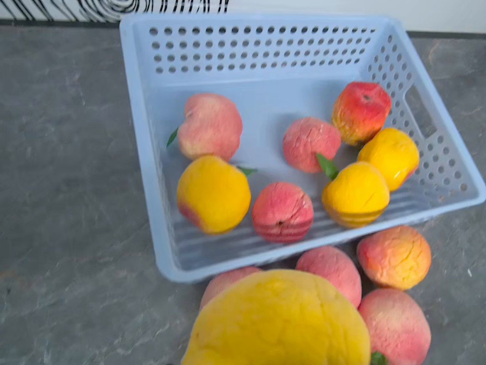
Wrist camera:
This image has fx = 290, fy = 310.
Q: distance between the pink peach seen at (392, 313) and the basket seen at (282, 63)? 12.4 in.
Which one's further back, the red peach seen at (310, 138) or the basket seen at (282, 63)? The basket.
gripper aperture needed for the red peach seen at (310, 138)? 2.4 in.
